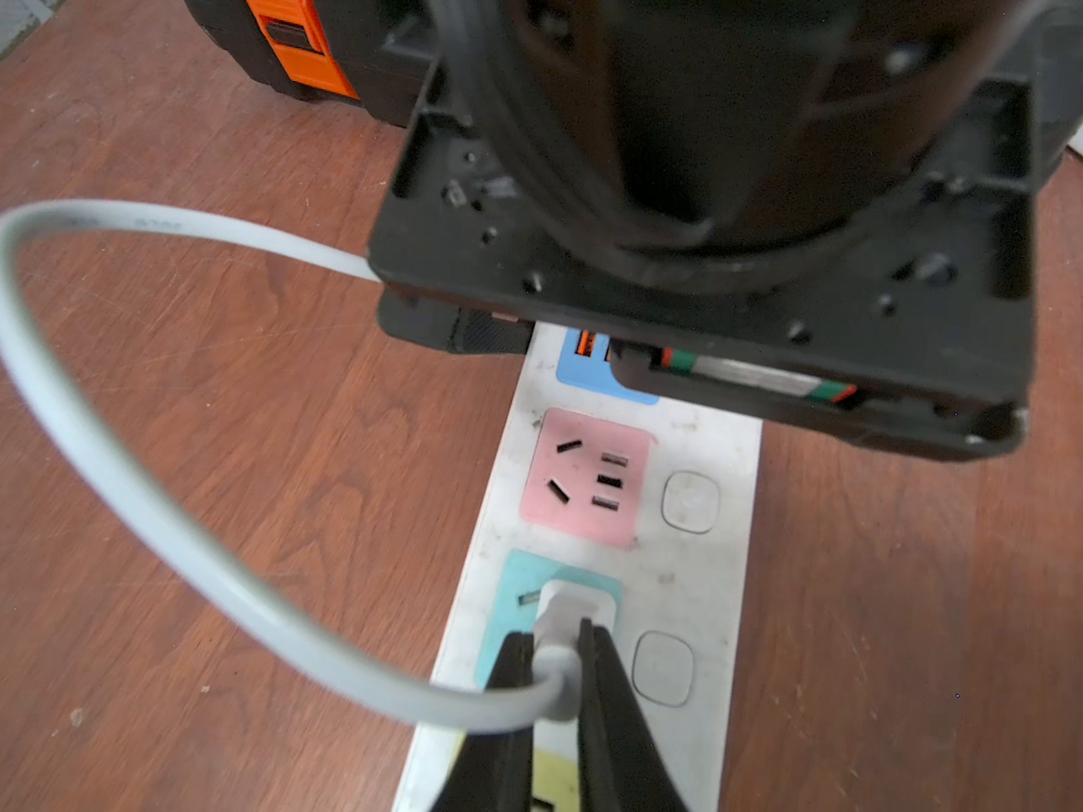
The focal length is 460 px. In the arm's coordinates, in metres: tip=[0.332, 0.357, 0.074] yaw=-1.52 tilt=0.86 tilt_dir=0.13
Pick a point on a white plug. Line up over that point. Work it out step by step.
White plug: at (560, 601)
Spot straight below the gripper: (566, 661)
Error right in the image ≈ -0.002 m
Error up in the image ≈ 0.011 m
Image right, in the arm's axes = (cos(yaw), sin(yaw)) = (cos(-1.52), sin(-1.52)) = (0.051, -0.999)
Image up, in the arm's axes = (-sin(yaw), cos(yaw)) = (0.999, 0.051)
Move = error right × image right + error up × image up = -0.002 × (0.051, -0.999) + 0.011 × (0.999, 0.051) = (0.011, 0.003) m
Target = tip + move = (0.332, 0.357) + (0.011, 0.003) = (0.343, 0.360) m
Length of the move = √(0.011² + 0.003²) = 0.011 m
Lined up to begin with (within 0.02 m)? 0.011 < 0.02, so yes
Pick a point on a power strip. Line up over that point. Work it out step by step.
Power strip: at (673, 579)
Spot straight below the gripper: (566, 661)
Error right in the image ≈ 0.027 m
Error up in the image ≈ 0.017 m
Image right, in the arm's axes = (cos(yaw), sin(yaw)) = (cos(-1.52), sin(-1.52)) = (0.051, -0.999)
Image up, in the arm's axes = (-sin(yaw), cos(yaw)) = (0.999, 0.051)
Move = error right × image right + error up × image up = 0.027 × (0.051, -0.999) + 0.017 × (0.999, 0.051) = (0.018, -0.026) m
Target = tip + move = (0.332, 0.357) + (0.018, -0.026) = (0.350, 0.331) m
Length of the move = √(0.018² + (-0.026)²) = 0.032 m
Lined up to begin with (within 0.02 m)? 0.032 ≥ 0.02, so no
